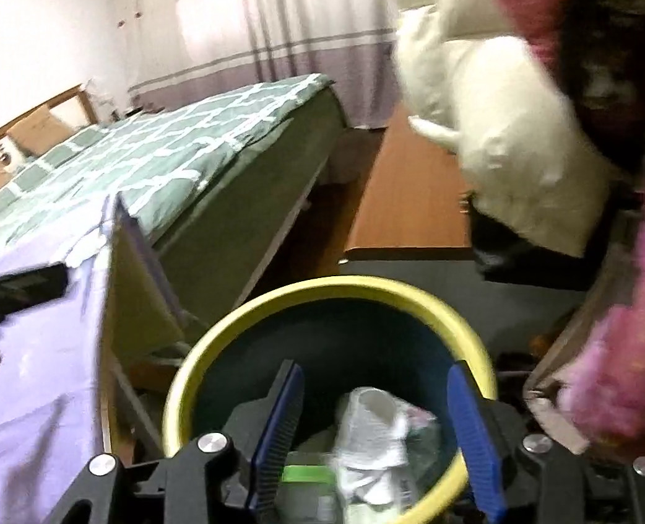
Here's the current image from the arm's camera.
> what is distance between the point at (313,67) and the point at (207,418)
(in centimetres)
289
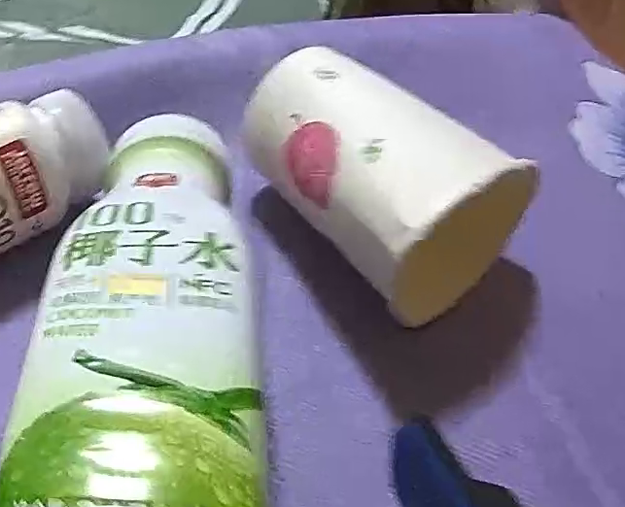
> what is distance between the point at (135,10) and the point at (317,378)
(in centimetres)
67
